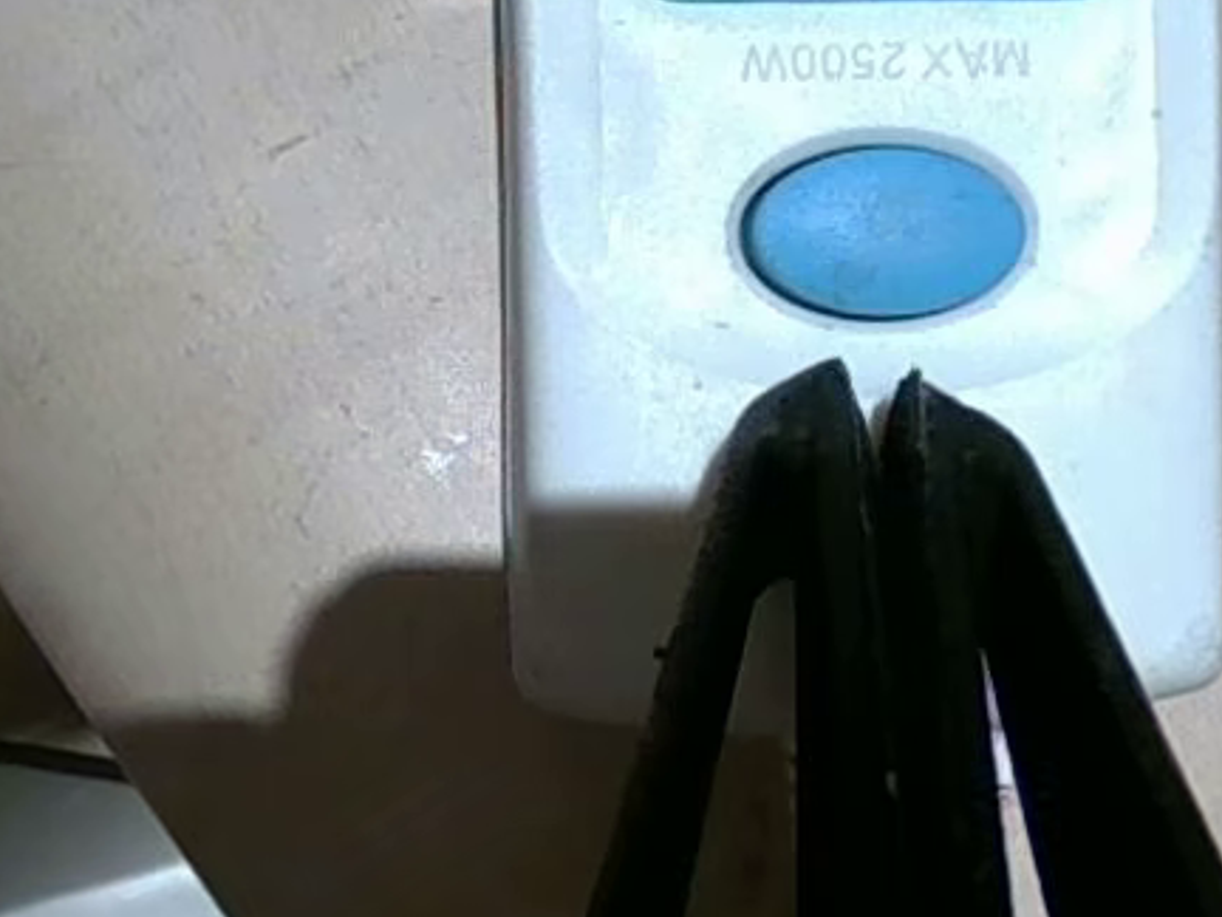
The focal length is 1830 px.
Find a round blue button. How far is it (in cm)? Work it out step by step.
Pixel: (886, 230)
Edge pixels: (739, 233), (1028, 233)
Apparent size = 1028 − 739 = 289 px
Actual size ≈ 2.1 cm
Depth = focal length × actual size / apparent size = 1830 × 2.1 / 289 = 13.3 cm
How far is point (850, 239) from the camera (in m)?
0.13
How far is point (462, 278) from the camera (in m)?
0.17
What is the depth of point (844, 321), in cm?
13.3
